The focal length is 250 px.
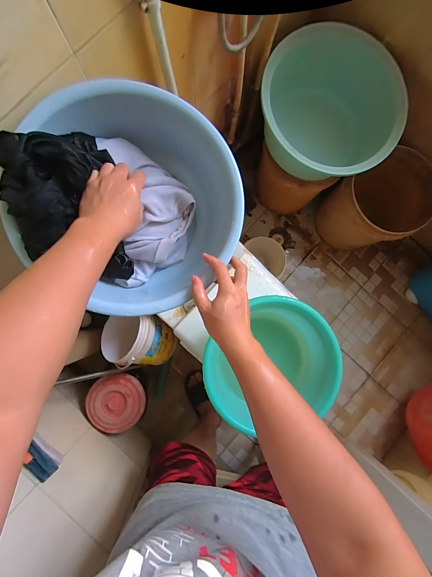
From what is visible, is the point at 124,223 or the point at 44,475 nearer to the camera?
the point at 124,223

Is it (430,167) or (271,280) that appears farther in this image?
(430,167)

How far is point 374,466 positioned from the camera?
899mm

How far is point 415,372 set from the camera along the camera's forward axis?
1.239m

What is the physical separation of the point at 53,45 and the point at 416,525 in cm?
127.0

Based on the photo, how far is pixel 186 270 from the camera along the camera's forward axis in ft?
1.715

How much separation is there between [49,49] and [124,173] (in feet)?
0.572

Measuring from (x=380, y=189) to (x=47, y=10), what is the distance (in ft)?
4.179

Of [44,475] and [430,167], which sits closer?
[44,475]

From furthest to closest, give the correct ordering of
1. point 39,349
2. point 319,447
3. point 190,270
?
point 190,270 > point 319,447 > point 39,349

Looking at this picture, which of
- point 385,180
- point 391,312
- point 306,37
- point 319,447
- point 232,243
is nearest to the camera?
point 319,447

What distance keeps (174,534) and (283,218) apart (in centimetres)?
122.2

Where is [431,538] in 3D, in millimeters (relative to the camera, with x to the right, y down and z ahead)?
(542, 629, 641)

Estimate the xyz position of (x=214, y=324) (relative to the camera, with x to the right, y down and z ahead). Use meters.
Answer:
(-0.003, 0.052, 0.371)

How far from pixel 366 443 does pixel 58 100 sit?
1.559 metres

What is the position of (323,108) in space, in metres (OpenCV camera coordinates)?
(0.393, -0.655, 0.930)

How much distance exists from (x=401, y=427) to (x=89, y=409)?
1.371 metres

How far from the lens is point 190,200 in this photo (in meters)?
0.471

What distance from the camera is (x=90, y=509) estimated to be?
0.690 metres

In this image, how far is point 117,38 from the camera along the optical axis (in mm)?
416

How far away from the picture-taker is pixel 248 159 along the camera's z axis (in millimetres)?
1217

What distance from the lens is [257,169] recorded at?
1225 millimetres

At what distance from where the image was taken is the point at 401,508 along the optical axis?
73.6cm
